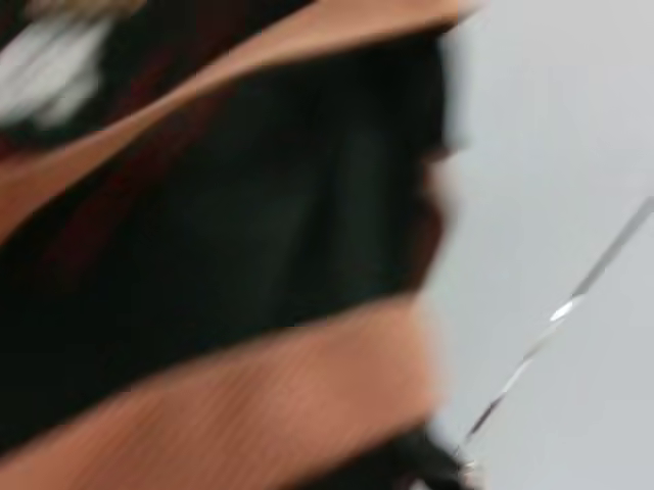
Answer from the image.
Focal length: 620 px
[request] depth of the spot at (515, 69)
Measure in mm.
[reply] 667 millimetres
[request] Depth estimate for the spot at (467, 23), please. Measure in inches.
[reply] 27.3 inches
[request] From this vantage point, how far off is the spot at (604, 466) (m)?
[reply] 0.506 metres
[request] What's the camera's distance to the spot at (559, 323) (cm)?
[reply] 56.7 centimetres
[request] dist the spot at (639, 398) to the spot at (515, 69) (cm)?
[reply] 35.3 centimetres
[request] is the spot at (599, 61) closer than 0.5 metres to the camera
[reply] No
